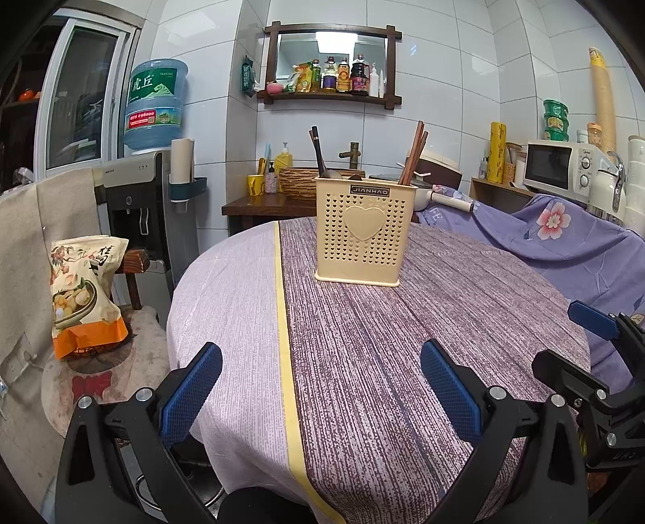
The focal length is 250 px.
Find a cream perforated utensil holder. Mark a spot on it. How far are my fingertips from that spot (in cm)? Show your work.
Where the fingertips would meet: at (321, 335), depth ≈ 13.1 cm
Cream perforated utensil holder: at (363, 217), depth ≈ 33.2 cm
Ahead = object depth − fingertip depth = 33.2 − 13.1 = 20.1 cm
Right of the fingertips ≈ 5.8 cm
Down from the fingertips ≈ -10.9 cm
Total distance = √(ahead² + right² + down²) = √(20.1² + 5.8² + (-10.9)²) = 23.6 cm
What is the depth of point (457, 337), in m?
0.26
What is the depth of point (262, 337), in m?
0.26
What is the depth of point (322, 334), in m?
0.27
